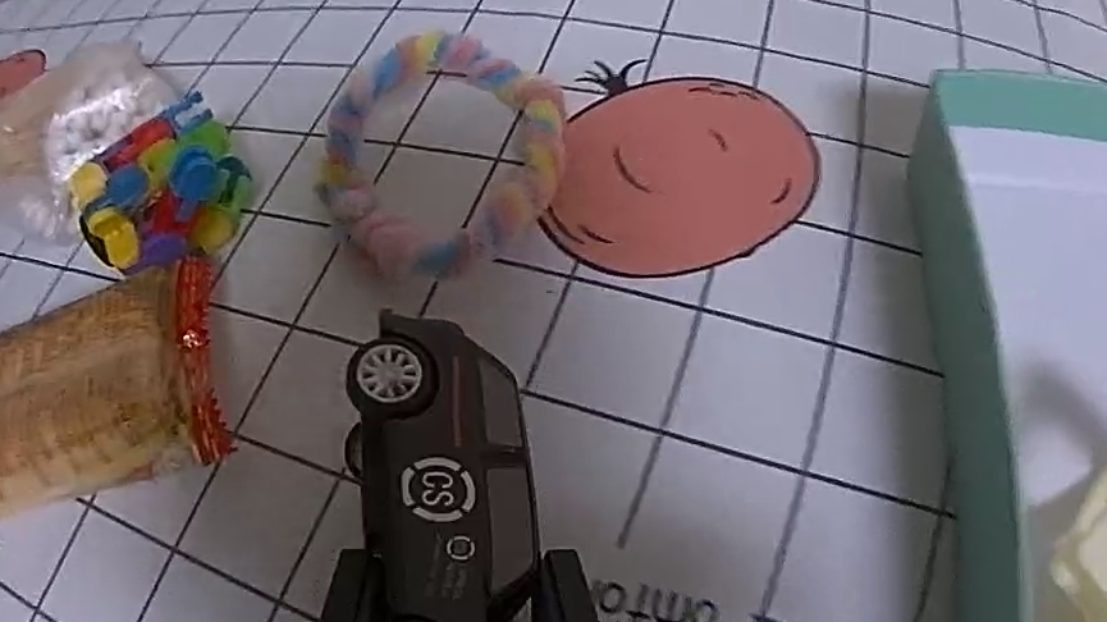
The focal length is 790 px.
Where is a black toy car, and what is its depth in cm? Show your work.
Position in the image: (437, 448)
Endpoints: (367, 551), (537, 533)
Size in the image = sqrt((537 - 367)^2 + (551 - 533)^2) = 171 px
Actual size ≈ 2.5 cm
Distance = focal length * actual size / size in the image = 790 * 2.5 / 171 = 11.5 cm
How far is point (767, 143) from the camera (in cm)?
17.7
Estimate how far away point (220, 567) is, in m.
0.159
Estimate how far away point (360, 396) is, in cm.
11.9
